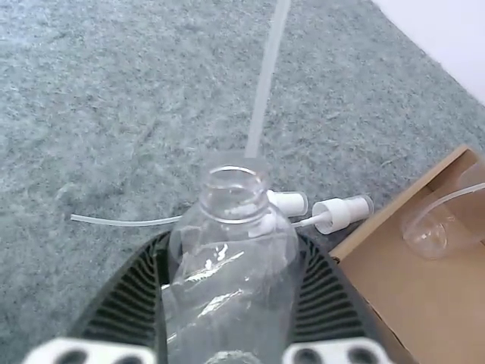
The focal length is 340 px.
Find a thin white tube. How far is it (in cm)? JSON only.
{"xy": [76, 218], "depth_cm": 22.0}
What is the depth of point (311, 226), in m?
0.265
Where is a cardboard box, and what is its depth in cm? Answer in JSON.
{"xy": [427, 302], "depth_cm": 26.6}
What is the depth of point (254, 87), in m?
0.315
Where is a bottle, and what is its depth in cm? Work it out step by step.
Position in the image: (235, 252)
Opposite edges: (171, 258), (298, 258)
Size in the image = 298 - 171 = 127 px
Physical size: about 4.4 cm
Distance from the camera = focal length * physical size / size in the image = 340 * 4.4 / 127 = 11.8 cm
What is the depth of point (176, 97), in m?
0.288
